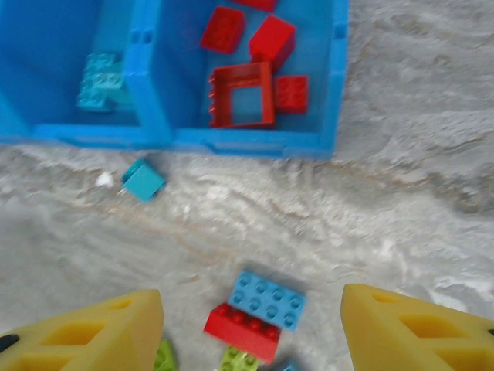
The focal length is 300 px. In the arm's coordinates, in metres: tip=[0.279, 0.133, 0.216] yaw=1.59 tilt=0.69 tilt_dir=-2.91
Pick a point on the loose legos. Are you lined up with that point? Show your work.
Loose legos: pixel (265, 297)
Going straight down, the gripper lands at: (287, 269)
Error right in the image ≈ -0.019 m
Error up in the image ≈ -0.023 m
Image right, in the arm's axes = (cos(yaw), sin(yaw)) = (cos(1.59), sin(1.59)) = (-0.019, 1.000)
Image up, in the arm's axes = (-sin(yaw), cos(yaw)) = (-1.000, -0.019)
Move = error right × image right + error up × image up = -0.019 × (-0.019, 1.000) + (-0.023) × (-1.000, -0.019) = (0.023, -0.019) m
Goal = tip + move = (0.279, 0.133) + (0.023, -0.019) = (0.302, 0.114) m
Distance to move = √(0.023² + (-0.019)²) = 0.030 m
Lined up (within 0.02 m)? 0.030 ≥ 0.02, so no
